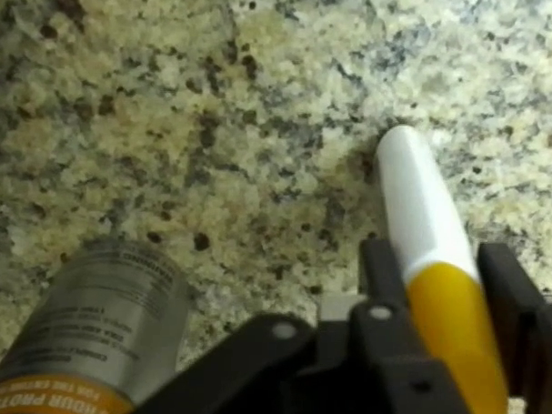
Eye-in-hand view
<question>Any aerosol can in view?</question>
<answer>Yes</answer>
